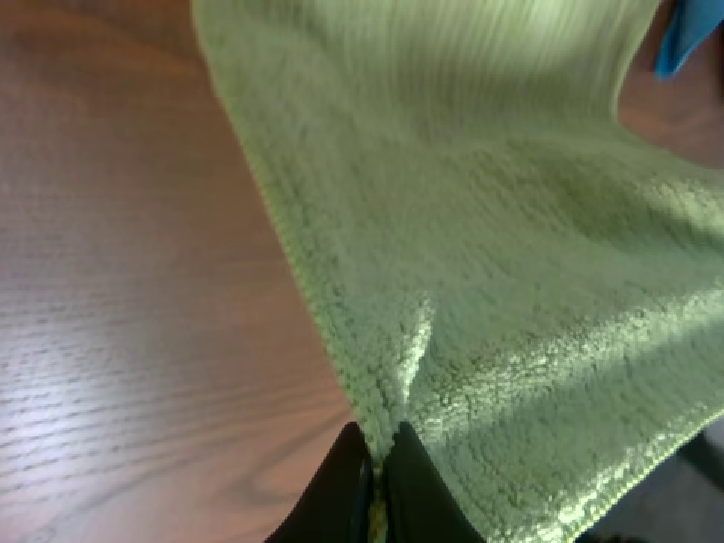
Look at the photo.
Along the camera's viewing axis, the spot at pixel (490,85) is 26.4 cm out.
Along the viewing axis, the spot at pixel (684,278) lies beyond the spot at pixel (36,332) by 3.1 cm.
Along the camera's viewing axis, the spot at pixel (150,180) is 18.7 cm out.
The camera sees the spot at pixel (233,177) at a depth of 20.6 cm.
